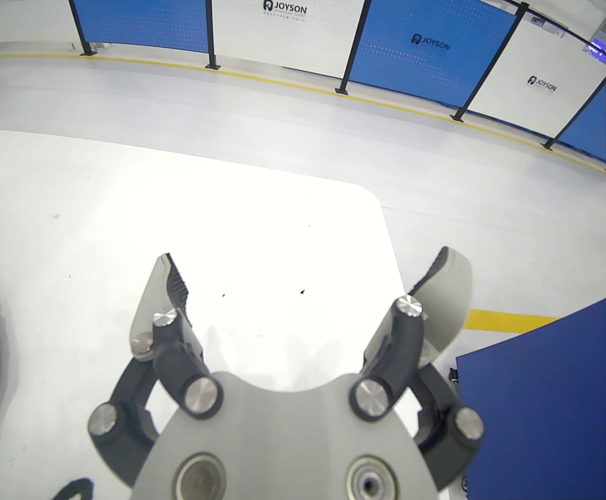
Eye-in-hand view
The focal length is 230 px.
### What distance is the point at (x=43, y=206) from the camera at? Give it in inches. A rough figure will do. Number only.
12

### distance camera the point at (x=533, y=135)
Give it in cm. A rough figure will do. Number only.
268

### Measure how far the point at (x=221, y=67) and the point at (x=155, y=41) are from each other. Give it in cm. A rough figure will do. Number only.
69

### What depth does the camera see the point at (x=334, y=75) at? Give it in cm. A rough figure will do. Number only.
228

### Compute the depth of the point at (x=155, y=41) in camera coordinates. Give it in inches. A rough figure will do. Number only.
84

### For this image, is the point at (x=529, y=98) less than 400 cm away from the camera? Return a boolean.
True

